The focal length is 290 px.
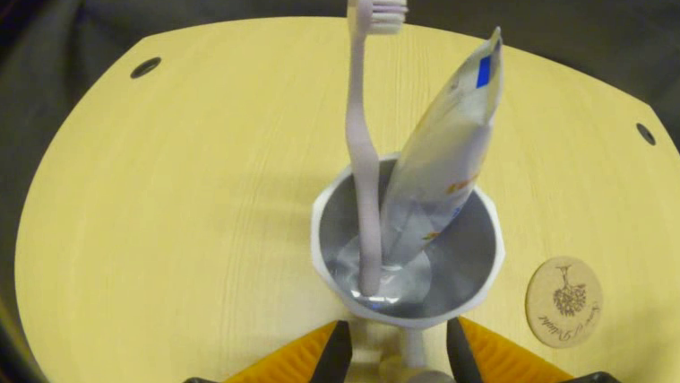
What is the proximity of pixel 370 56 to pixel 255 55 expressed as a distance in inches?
6.25

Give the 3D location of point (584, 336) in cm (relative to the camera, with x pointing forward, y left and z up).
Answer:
(15.5, -21.3, -15.2)

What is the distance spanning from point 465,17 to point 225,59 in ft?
1.259

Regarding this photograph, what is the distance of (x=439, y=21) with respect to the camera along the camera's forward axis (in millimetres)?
386

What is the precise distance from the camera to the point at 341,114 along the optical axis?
282 mm

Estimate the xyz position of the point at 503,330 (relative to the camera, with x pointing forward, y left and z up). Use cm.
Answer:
(17.0, -12.0, -12.3)

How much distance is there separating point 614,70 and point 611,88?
56 mm

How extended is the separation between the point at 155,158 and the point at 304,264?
0.680ft

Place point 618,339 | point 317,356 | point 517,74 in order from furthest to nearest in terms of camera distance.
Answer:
1. point 517,74
2. point 618,339
3. point 317,356

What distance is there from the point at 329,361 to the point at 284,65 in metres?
0.354

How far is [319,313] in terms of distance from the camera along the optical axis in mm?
188

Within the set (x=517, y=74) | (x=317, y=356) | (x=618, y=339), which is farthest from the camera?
(x=517, y=74)

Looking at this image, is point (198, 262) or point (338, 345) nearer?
point (338, 345)

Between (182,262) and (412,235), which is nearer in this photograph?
(412,235)

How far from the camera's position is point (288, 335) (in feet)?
0.584

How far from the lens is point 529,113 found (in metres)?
0.292

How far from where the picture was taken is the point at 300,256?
0.685 feet

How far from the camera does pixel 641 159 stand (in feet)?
0.863

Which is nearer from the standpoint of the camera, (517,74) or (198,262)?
(198,262)

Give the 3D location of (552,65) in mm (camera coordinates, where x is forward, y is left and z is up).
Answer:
(366, -366, 274)

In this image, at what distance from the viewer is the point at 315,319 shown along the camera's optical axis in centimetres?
18.5

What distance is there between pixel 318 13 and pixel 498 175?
432mm

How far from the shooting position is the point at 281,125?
275 mm
